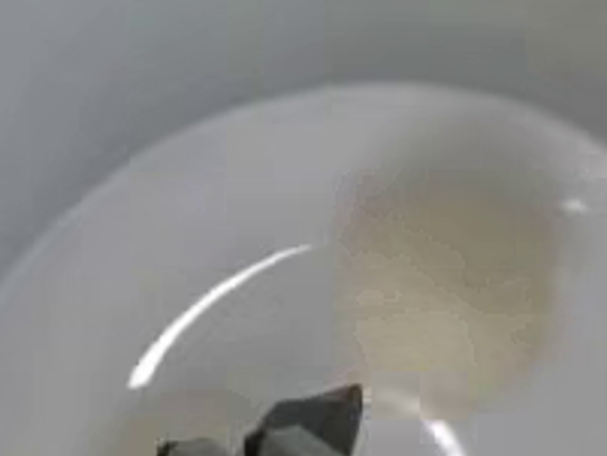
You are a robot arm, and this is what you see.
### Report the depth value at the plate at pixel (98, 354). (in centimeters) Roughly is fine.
35 centimeters.

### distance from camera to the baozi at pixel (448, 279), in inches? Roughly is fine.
14 inches.

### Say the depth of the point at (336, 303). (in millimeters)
365 millimeters.

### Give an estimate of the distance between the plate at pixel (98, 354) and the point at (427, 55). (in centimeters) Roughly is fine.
15 centimeters.

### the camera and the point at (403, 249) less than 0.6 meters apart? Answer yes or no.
Yes.

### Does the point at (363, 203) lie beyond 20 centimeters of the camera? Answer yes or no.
Yes.

